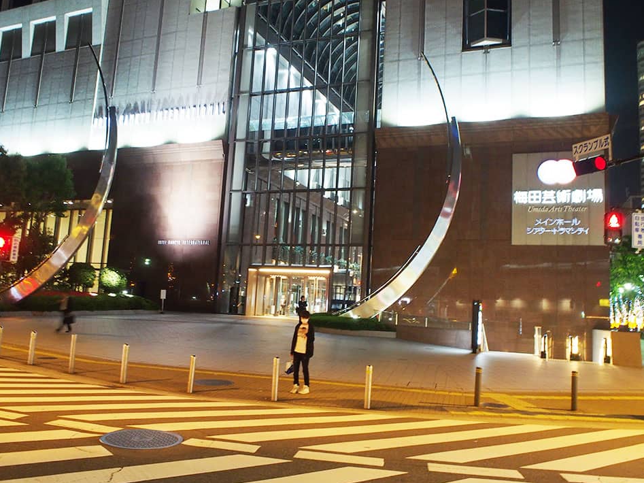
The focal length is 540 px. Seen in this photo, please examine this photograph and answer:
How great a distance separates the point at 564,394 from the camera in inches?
525

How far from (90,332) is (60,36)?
123 feet

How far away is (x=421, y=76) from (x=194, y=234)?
2058 cm

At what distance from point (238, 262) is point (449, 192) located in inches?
768

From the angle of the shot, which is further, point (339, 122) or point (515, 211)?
point (339, 122)

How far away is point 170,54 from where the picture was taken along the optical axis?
44461 millimetres

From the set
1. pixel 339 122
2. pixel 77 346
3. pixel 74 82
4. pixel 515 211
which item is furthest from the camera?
pixel 74 82

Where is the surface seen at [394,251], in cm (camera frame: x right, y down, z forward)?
(489, 66, 3601)

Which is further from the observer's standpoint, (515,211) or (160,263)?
(160,263)

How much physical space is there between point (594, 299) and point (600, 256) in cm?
254

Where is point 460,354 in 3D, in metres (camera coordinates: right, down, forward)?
(5.68, 4.61, 21.97)

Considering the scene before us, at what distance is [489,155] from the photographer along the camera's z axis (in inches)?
1355

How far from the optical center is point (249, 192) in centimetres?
4216

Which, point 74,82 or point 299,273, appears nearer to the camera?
point 299,273

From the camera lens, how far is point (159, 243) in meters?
42.6

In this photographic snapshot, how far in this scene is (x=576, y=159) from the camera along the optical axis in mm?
14158

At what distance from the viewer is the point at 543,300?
31921mm

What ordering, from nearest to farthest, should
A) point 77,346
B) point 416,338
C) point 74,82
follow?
point 77,346, point 416,338, point 74,82

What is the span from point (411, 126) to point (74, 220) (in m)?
32.1

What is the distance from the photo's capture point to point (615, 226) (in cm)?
1380

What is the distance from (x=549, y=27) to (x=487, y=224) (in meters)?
13.3

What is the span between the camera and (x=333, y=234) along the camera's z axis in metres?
39.7

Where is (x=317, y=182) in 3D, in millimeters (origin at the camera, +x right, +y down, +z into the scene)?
(-317, -4511, 41013)
